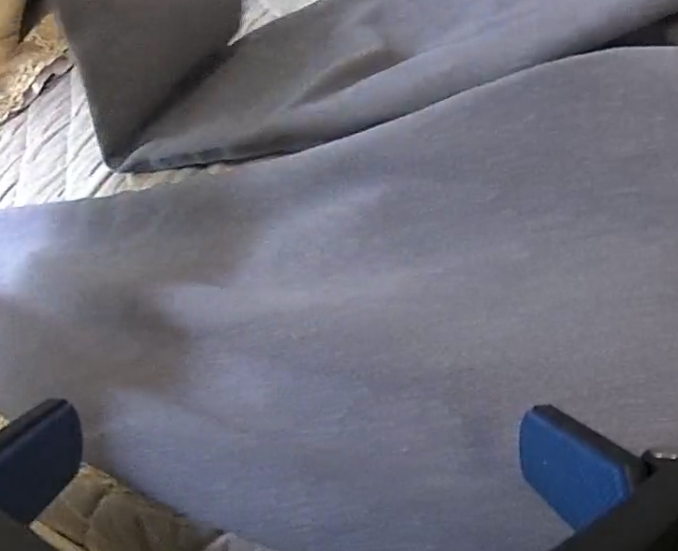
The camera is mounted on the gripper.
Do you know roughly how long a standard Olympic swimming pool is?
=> About 50 metres
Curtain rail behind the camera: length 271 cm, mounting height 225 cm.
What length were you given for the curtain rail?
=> 271 cm
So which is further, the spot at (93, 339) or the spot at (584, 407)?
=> the spot at (93, 339)
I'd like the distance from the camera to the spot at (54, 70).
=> 24.2 in
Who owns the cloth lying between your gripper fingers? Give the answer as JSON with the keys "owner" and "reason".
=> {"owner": null, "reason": "I can't tell from the photo who owns it."}
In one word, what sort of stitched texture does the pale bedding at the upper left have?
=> Quilted
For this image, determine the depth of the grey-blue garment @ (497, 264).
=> 8.6 in
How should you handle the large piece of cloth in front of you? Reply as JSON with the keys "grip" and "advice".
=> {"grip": "gentle pinch at an edge", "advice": "Lift it slowly and avoid catching the bedding underneath."}
